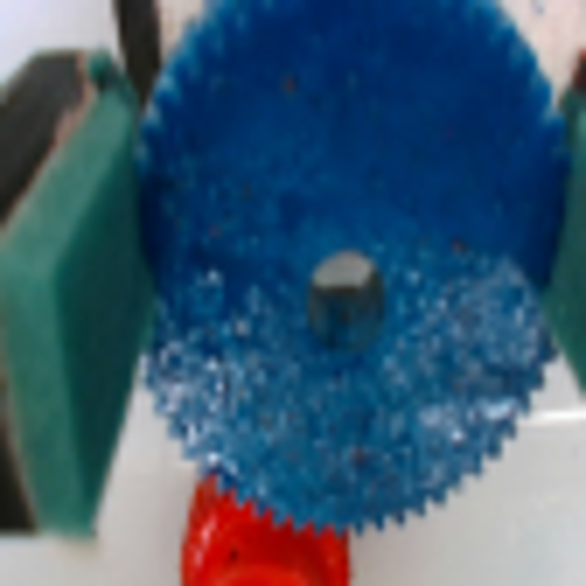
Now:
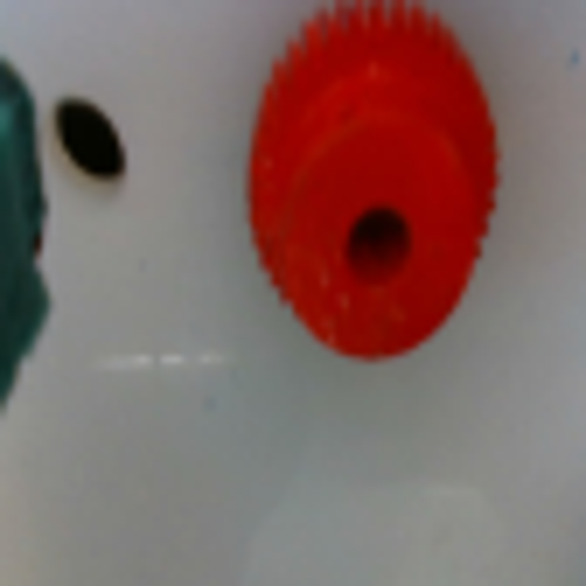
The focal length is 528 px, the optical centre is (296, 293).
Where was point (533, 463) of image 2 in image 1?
out of view
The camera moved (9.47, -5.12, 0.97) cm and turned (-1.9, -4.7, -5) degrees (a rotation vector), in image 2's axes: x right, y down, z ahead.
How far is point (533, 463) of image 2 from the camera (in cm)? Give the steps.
Match in image 1: out of view, so can't triangulate
Depth by eye ≈ 38.3 cm
